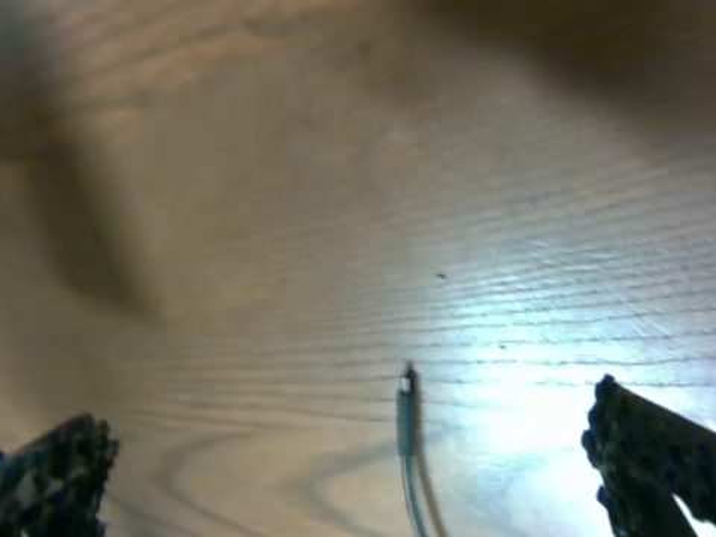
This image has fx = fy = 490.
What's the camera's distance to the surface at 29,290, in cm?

About 31.5 centimeters.

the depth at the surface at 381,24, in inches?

7.2 inches.

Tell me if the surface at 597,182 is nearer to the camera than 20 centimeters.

yes

